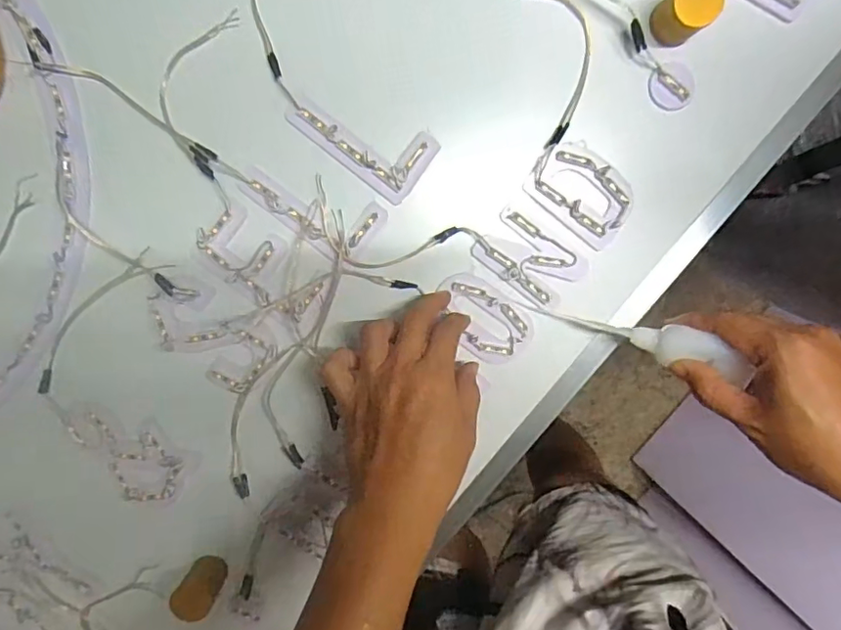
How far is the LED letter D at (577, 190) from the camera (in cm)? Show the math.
Endpoints: (537, 157), (622, 225)
Physical size: about 8.5 cm
Size in pixels = sqrt((622 - 537)^2 + (225 - 157)^2) = 109 px
Focal length: about 550 px
Distance from the camera = focal length * physical size / size in pixels = 550 * 8.5 / 109 = 42.9 cm
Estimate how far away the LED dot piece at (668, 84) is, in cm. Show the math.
Endpoints: (671, 61), (671, 111)
Physical size: about 3.8 cm
Size in pixels = 111 - 61 = 50 px
Distance from the camera = focal length * physical size / size in pixels = 550 * 3.8 / 50 = 41.8 cm
